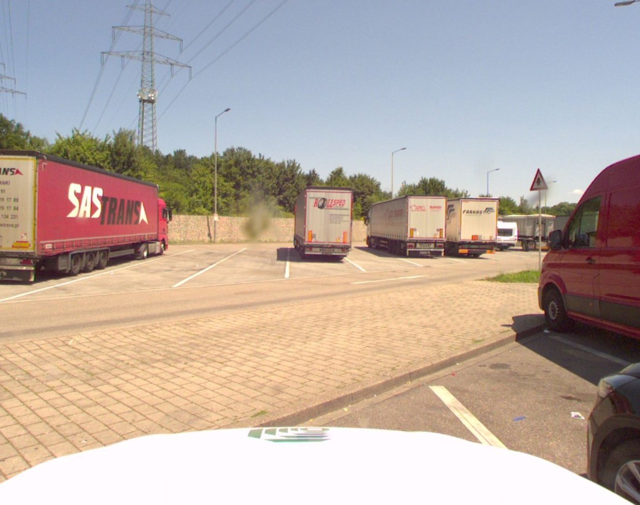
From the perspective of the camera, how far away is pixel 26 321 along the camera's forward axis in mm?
8809

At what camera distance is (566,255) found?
7.99 meters

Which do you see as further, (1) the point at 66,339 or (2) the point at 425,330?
(2) the point at 425,330

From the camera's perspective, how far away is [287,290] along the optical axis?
14414mm

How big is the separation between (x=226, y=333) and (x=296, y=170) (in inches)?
2202

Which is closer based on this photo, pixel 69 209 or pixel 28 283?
pixel 28 283

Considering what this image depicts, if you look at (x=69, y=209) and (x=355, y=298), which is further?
(x=69, y=209)

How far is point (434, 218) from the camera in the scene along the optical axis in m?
32.5

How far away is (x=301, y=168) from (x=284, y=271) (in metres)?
43.7

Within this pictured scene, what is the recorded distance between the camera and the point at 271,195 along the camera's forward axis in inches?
2251

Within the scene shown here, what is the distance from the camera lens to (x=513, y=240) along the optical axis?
45656 mm

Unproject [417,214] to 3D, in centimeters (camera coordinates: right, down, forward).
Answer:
(606, -241, 3240)

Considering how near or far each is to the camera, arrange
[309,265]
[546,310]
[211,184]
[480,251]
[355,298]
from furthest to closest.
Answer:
1. [211,184]
2. [480,251]
3. [309,265]
4. [355,298]
5. [546,310]

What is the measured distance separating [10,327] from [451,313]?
7.67 meters

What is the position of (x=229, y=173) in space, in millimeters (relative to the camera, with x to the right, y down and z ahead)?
(-10168, -8622, 54693)

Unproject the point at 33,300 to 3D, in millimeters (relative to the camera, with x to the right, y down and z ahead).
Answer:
(-7132, 1184, 11988)

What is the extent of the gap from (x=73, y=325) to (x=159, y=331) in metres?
2.01

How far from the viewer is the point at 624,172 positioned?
6.63 metres

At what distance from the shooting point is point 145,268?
2084cm

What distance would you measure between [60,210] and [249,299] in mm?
8434

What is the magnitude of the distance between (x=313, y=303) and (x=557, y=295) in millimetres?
4306

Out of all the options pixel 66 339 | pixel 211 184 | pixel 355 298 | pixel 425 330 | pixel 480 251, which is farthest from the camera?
pixel 211 184

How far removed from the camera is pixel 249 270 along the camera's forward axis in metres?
21.5
